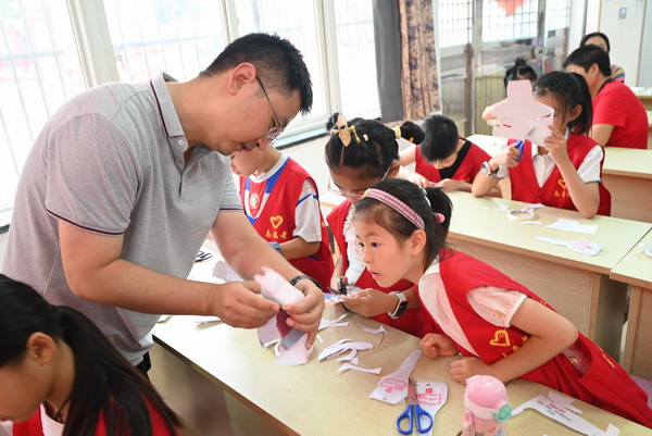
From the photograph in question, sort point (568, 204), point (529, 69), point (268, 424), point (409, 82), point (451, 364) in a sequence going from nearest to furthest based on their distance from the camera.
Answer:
point (451, 364) < point (268, 424) < point (568, 204) < point (529, 69) < point (409, 82)

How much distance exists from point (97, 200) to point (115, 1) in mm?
2694

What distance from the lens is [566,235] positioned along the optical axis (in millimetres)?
2002

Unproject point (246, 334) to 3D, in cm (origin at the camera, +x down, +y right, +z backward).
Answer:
(36, -25, -148)

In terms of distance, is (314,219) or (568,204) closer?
(314,219)

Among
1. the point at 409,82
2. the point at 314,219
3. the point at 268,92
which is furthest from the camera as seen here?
the point at 409,82

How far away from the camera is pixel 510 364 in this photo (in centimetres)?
116

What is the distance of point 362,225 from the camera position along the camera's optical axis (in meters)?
1.30

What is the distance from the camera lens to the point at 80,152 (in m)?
0.87

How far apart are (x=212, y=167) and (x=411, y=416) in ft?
2.47

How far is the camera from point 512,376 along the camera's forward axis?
1.15m

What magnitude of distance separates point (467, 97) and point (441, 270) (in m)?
5.02

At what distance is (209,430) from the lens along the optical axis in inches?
68.1

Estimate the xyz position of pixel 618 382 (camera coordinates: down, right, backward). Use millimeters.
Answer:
(405, 722, -1176)

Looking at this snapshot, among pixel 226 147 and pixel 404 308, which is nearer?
pixel 226 147

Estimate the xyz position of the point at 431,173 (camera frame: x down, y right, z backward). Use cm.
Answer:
(-27, 64, -288)

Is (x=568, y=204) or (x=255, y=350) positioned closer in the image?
(x=255, y=350)

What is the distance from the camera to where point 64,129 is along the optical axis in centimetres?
88

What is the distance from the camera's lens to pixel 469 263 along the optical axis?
4.09 ft

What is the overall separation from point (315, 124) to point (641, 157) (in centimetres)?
255

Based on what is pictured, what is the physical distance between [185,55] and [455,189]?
7.18 ft

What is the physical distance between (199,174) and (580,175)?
1.80 metres

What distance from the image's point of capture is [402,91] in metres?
4.54
